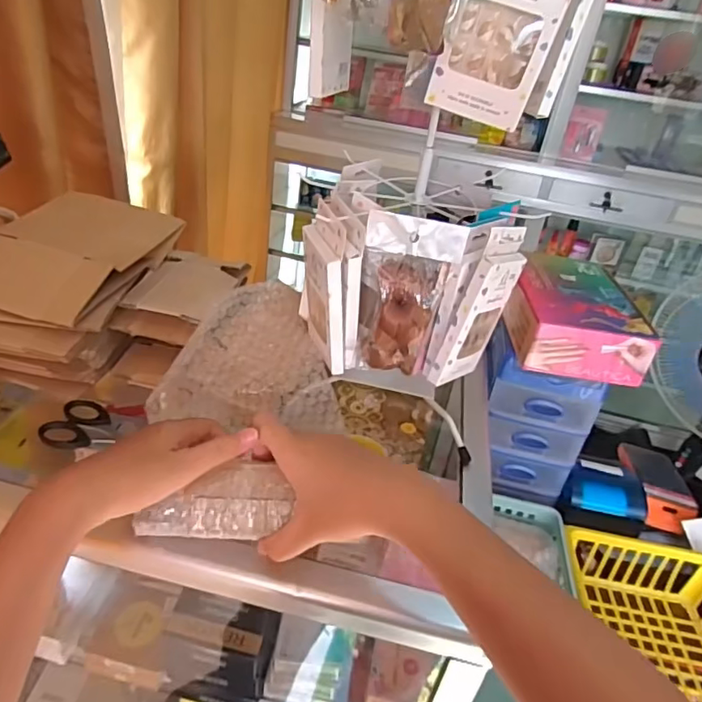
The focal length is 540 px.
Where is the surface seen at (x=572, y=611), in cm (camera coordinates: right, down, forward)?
(12.6, 14.8, 32.5)

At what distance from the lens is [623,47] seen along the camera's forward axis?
1.705 metres

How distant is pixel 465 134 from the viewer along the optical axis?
6.070 feet

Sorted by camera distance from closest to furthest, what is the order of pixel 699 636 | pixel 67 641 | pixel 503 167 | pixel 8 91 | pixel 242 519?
1. pixel 242 519
2. pixel 67 641
3. pixel 699 636
4. pixel 8 91
5. pixel 503 167

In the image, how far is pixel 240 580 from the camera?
434mm

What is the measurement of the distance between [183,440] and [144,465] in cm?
3.8

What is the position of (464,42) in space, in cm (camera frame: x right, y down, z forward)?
(7.8, -21.3, 36.0)

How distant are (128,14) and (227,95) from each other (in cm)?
38.4

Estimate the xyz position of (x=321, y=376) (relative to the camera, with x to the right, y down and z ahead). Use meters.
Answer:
(-0.028, 0.022, 0.496)

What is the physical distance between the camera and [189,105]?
1.202 metres

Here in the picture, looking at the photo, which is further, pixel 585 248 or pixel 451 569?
pixel 585 248

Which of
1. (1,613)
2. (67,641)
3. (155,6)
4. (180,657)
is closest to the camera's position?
(1,613)

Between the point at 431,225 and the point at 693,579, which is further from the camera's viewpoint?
the point at 693,579

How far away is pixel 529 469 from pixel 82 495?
578 millimetres

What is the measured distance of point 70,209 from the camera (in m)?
0.572

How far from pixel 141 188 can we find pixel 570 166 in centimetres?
136.4

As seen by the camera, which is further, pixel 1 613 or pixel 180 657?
pixel 180 657

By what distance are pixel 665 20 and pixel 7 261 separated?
192.8cm

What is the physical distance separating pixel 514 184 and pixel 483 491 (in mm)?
1424

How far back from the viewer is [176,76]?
44.58 inches

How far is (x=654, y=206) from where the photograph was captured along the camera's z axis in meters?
1.665

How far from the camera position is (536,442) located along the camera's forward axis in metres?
0.723

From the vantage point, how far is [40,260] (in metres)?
0.527
